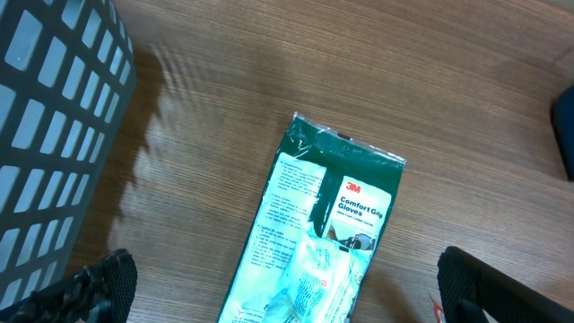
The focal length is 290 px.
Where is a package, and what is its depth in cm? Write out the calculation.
Location: (329, 191)
Endpoints: (256, 217), (372, 257)
Size in the image = sqrt((372 - 256)^2 + (257 - 217)^2) = 123 px
True size: about 12.6 cm
Distance = focal length * true size / size in the image = 290 * 12.6 / 123 = 29.7 cm
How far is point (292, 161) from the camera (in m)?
0.30
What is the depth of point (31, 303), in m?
0.06
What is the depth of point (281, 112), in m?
0.32
